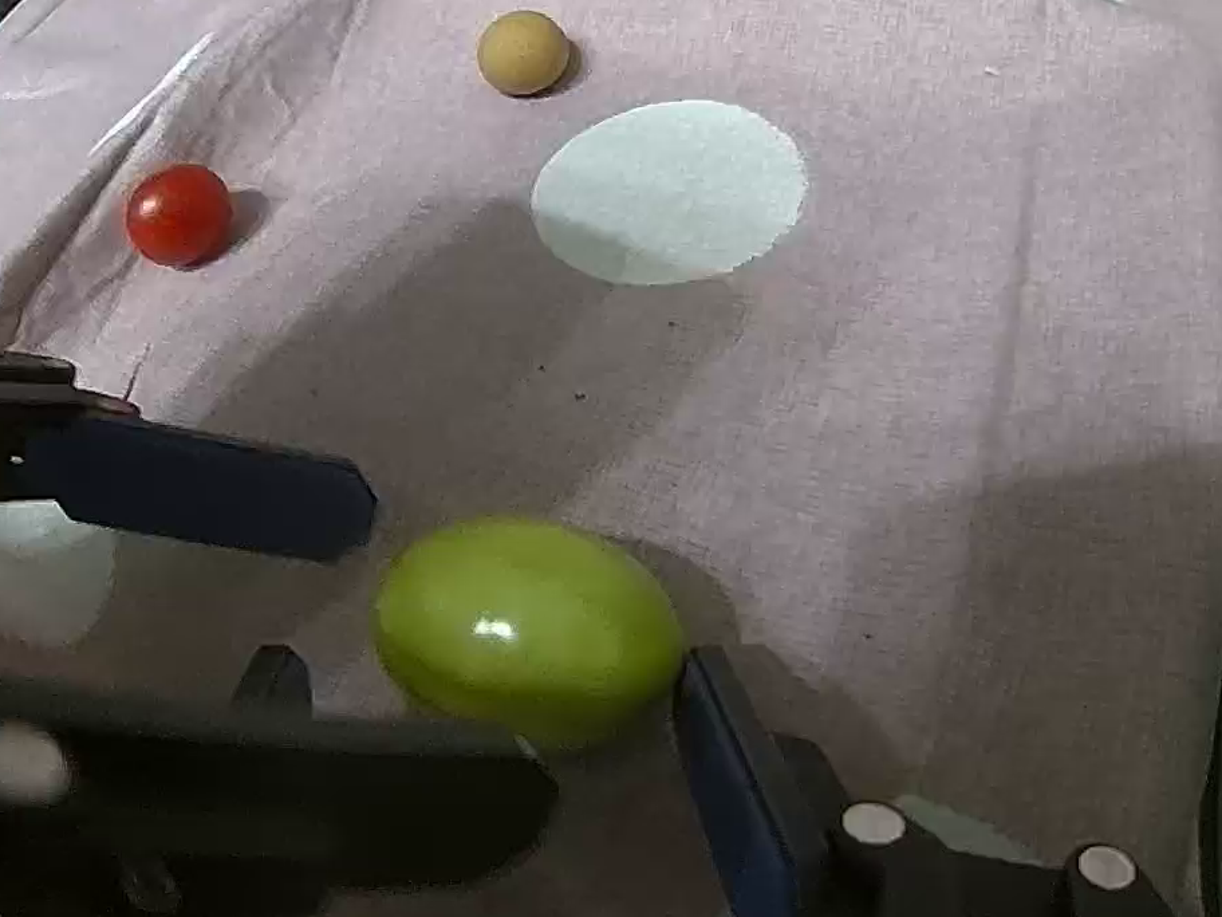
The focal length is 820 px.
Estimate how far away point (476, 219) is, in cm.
20.4
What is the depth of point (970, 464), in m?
0.127
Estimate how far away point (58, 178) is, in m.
0.269
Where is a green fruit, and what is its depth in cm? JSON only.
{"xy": [531, 625], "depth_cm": 10.7}
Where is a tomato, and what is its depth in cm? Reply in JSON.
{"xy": [180, 213], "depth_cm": 20.9}
